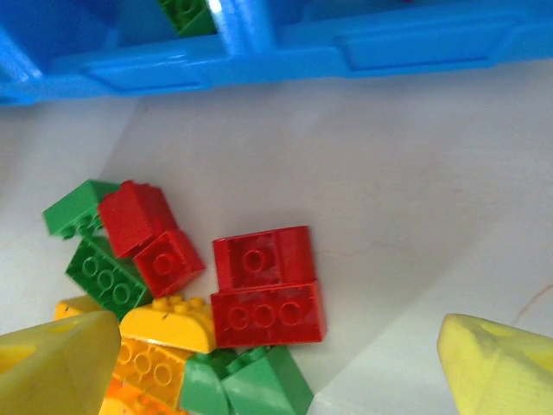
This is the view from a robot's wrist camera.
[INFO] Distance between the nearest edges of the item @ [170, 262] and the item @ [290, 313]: 0.02 meters
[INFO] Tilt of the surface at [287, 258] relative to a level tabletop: 13 deg
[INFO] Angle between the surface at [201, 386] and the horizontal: 0 deg
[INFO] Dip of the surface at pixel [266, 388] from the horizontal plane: 1 deg
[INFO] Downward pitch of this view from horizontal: 72 deg
